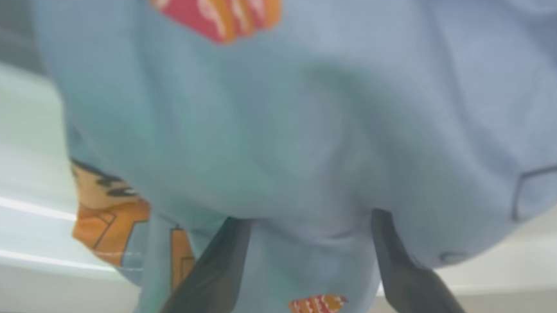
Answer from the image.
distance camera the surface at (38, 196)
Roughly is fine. 130 millimetres
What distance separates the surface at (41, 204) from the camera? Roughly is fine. 133 millimetres
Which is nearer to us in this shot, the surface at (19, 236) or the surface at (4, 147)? the surface at (4, 147)
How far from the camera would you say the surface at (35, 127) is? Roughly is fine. 102 millimetres
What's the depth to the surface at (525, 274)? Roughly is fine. 121 millimetres
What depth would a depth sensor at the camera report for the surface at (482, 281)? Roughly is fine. 133 millimetres
